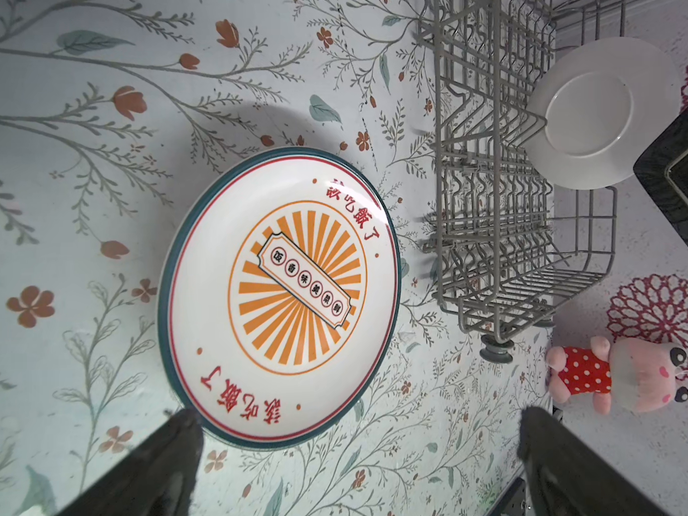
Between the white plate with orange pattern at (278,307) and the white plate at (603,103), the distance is 17 in.
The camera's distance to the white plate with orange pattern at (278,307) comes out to 8 in.
